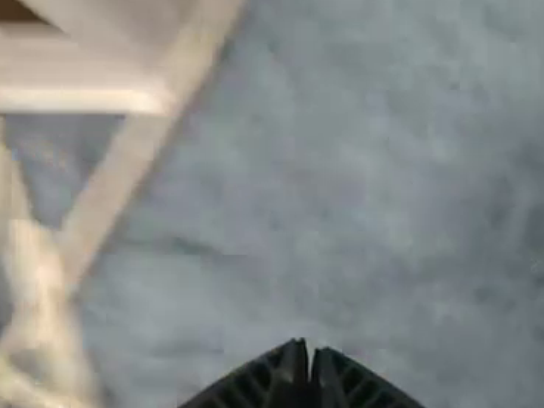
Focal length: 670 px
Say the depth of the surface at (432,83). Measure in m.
0.229
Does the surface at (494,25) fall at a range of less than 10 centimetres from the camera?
No.
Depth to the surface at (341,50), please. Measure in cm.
23.7
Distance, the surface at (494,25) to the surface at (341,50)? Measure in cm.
5.3
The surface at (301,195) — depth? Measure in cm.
23.4
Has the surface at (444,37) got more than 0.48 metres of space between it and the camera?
No.
